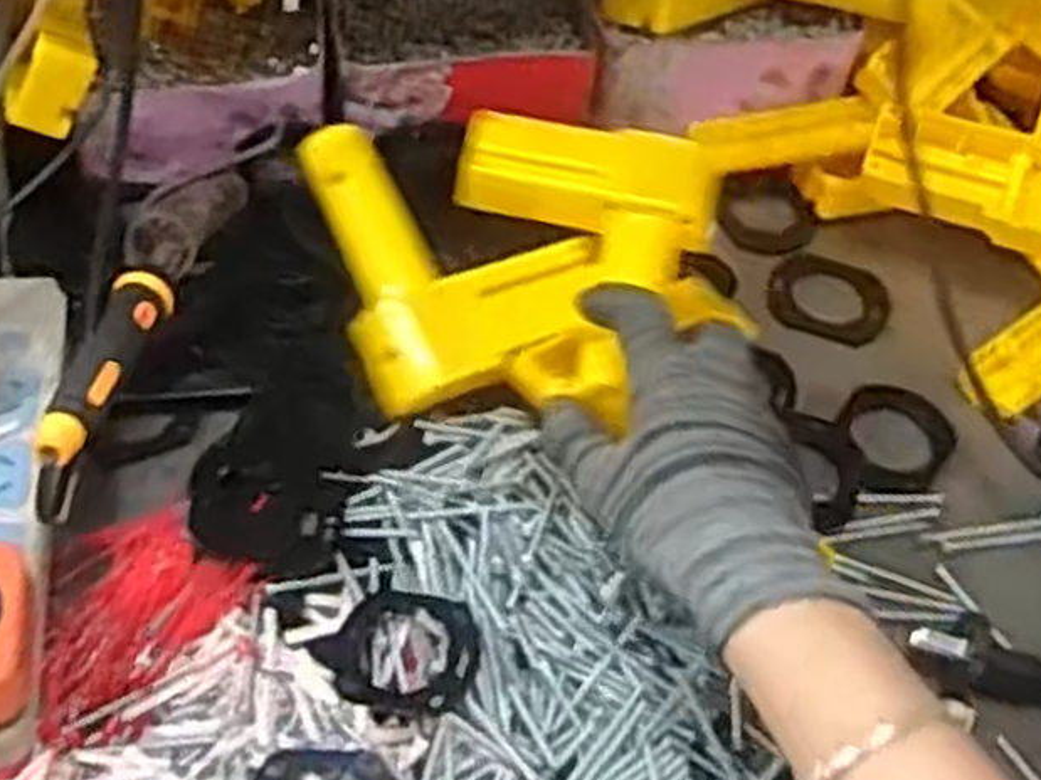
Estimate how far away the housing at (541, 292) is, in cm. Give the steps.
Endpoints: (304, 181), (717, 181)
True size ≈ 18.7 cm
Size in the image = 717 − 304 = 413 px
Focal length ≈ 1300 px
Depth = focal length × true size / size in the image = 1300 × 18.7 / 413 = 58.9 cm
